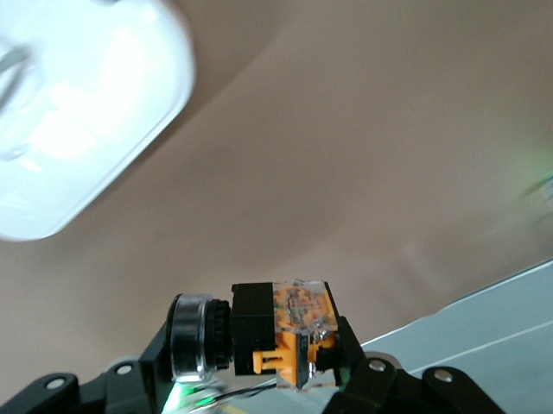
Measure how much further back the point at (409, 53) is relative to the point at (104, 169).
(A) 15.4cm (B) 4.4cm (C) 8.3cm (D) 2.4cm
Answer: C
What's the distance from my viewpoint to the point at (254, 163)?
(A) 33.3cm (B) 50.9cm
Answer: B
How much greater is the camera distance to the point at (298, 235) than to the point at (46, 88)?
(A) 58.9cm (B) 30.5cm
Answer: B
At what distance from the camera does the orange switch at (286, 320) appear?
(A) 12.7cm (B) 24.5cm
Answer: A
